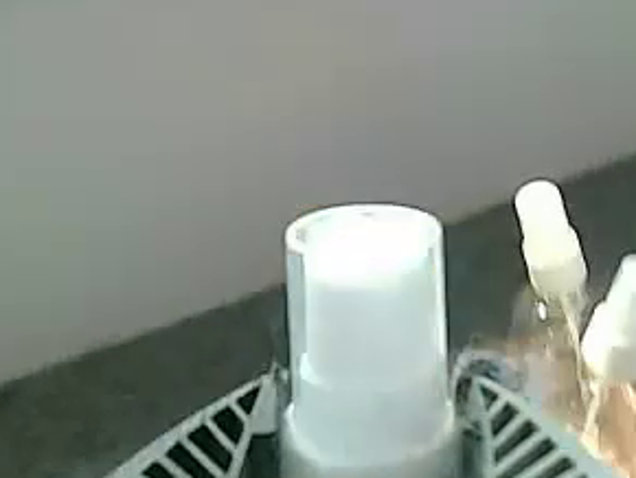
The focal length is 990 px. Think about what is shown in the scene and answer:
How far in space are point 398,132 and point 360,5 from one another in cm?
8.4

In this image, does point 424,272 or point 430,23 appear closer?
point 424,272

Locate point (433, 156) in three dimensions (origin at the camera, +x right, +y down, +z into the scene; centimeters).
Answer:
(6.9, -4.9, 58.8)

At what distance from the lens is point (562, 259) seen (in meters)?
0.382

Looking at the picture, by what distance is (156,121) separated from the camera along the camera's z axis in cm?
50.9

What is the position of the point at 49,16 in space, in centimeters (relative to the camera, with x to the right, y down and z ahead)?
(-12.3, -10.2, 45.9)

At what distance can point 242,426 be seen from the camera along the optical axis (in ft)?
0.410

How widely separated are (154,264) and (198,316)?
47 millimetres

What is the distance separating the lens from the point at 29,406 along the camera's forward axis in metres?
0.543

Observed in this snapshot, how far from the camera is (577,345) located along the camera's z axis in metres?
0.400

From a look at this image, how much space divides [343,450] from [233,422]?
16 millimetres

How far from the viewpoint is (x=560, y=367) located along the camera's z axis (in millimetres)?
410

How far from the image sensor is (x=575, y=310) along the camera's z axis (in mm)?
397

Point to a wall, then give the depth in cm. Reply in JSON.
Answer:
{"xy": [178, 62], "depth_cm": 49.6}

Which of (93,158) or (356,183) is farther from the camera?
(356,183)

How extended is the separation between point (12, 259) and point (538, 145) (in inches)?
12.58

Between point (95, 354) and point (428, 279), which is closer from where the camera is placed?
point (428, 279)

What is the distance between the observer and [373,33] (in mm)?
530
